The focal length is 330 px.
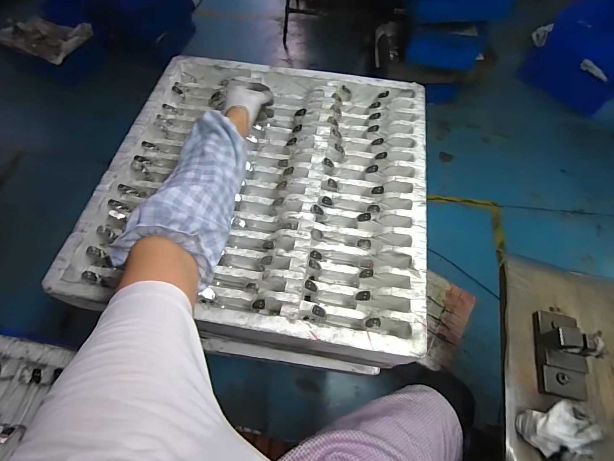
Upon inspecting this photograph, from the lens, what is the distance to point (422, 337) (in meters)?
0.439

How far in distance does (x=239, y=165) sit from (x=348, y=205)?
8.01 inches

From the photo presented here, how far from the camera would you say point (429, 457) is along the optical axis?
1.837 feet

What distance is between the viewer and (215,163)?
449 millimetres

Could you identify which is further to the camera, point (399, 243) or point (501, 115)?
point (501, 115)

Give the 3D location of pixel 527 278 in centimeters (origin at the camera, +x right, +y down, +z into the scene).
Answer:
(42.0, 9.1, 62.5)

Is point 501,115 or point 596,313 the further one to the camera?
point 501,115

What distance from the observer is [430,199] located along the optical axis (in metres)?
1.738

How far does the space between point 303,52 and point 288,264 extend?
2372mm

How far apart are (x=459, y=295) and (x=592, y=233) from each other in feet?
3.600

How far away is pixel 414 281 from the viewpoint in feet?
1.575

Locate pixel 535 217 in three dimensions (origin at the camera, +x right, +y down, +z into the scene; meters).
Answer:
(1.143, -0.066, 1.642)

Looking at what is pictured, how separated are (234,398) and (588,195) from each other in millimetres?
2033

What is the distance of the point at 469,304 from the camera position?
1004 mm

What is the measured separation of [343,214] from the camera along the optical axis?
1.852ft

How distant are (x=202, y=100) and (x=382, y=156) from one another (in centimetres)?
42.0

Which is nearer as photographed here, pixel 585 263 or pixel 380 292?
pixel 380 292

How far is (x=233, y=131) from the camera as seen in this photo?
48.2 centimetres

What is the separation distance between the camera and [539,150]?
1808 mm

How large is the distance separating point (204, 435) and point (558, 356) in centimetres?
55.8

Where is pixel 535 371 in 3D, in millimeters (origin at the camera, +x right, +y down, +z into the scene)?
(379, 233, 544)

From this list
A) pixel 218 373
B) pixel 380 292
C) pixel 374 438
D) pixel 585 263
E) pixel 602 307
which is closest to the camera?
pixel 380 292

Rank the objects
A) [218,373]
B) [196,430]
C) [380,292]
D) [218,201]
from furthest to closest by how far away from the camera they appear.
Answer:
[218,373] → [380,292] → [218,201] → [196,430]
